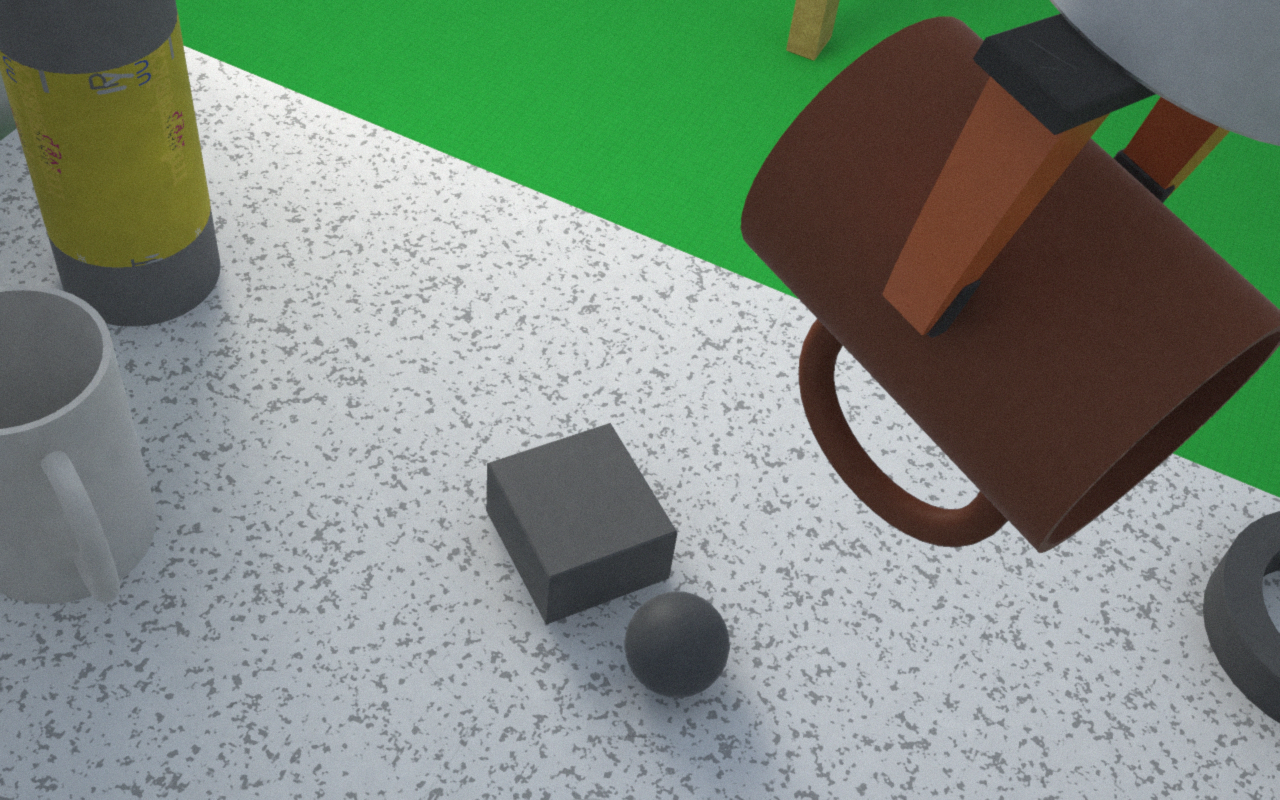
> how far away is the mug at (66,454) from the camera in this shot
(A) 26.5 centimeters
(B) 56.0 centimeters
B
> How far from the camera would you say the box at (579,522) is?
(A) 62.7 centimeters
(B) 93.0 centimeters
A
> At what distance from the camera does the ball at (677,644) appear?
(A) 12.0 centimeters
(B) 58.9 centimeters
(C) 34.6 centimeters
(D) 20.4 centimeters
B
> From where this photo was taken, how far away is point (852,56)?
(A) 456.2 centimeters
(B) 694.8 centimeters
(C) 299.5 centimeters
(D) 196.6 centimeters
D
> Kindly provide the distance between the box at (579,522) and the mug at (66,454).
(A) 64.8 centimeters
(B) 36.2 centimeters
(C) 11.3 centimeters
(D) 20.3 centimeters
D
> Looking at this photo, is point (1047,578) or point (886,69) farther from where the picture was taken?
(A) point (1047,578)
(B) point (886,69)
A
> How much farther than point (1176,54) is point (410,680) from the camera?
(A) 34.3 centimeters
(B) 18.8 centimeters
A
